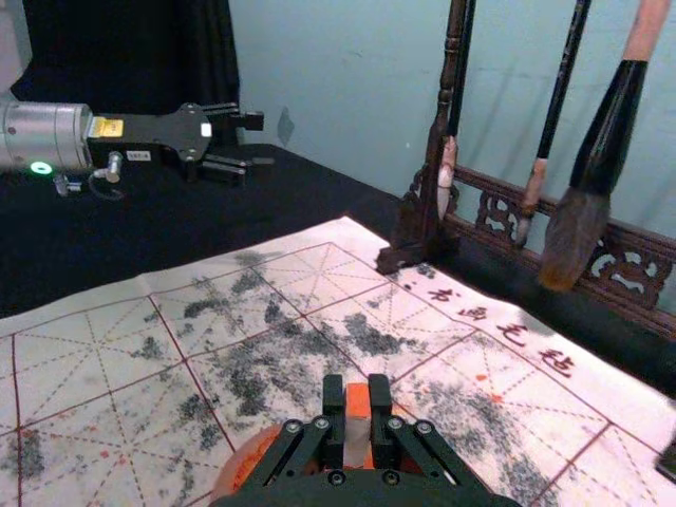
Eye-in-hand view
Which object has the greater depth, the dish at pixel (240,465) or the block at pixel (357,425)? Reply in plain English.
The dish is the more distant one.
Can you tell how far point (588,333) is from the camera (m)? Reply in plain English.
I'd estimate 0.321 m.
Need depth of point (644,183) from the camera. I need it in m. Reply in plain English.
Close to 0.345 m.
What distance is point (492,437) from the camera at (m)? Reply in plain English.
0.238 m or so.
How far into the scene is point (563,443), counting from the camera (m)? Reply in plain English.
0.235 m.
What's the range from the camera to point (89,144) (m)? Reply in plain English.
Depth: 0.327 m.
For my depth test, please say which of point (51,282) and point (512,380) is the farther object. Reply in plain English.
Point (51,282) sits farther back.
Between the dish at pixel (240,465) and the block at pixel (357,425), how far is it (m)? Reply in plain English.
approx 0.096 m
